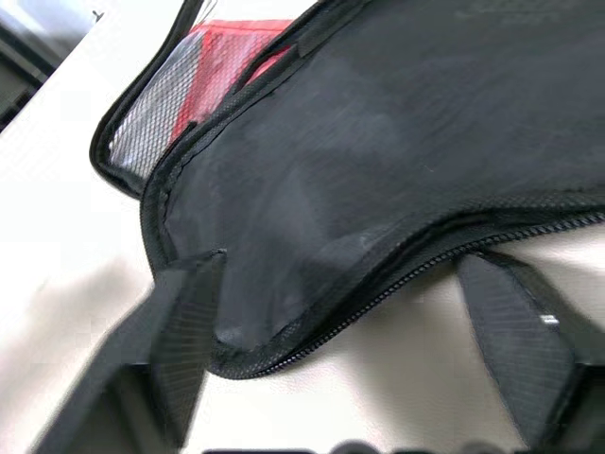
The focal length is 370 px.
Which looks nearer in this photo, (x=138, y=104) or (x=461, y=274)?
(x=461, y=274)

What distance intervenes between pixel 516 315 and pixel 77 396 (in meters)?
0.08

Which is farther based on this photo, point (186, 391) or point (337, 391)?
point (337, 391)

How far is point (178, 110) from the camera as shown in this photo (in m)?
0.24

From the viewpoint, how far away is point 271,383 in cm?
11.9

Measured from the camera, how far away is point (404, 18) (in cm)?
16.9

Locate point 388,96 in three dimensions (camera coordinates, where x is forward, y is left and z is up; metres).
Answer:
(0.145, -0.036, 0.052)

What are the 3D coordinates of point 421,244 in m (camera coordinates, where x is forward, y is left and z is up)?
(0.099, -0.033, -0.005)

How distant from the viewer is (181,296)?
0.237 feet

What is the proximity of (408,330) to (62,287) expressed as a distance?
21.2 cm

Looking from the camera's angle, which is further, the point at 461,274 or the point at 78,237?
the point at 78,237

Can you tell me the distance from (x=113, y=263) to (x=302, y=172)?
13.1 centimetres

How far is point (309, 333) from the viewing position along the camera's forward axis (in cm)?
11.1

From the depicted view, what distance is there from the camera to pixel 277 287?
12.6cm

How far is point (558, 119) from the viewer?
10.4 cm

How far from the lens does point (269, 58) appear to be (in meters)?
0.21

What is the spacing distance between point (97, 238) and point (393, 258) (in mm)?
199

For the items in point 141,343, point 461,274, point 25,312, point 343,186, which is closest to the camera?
point 141,343

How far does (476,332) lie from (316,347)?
1.80 inches

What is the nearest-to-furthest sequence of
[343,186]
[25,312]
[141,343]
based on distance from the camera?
[141,343]
[343,186]
[25,312]

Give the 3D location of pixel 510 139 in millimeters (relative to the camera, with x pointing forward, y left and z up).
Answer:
(109, -63, 26)

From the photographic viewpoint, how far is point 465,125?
0.12 m

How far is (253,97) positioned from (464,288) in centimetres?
15.5
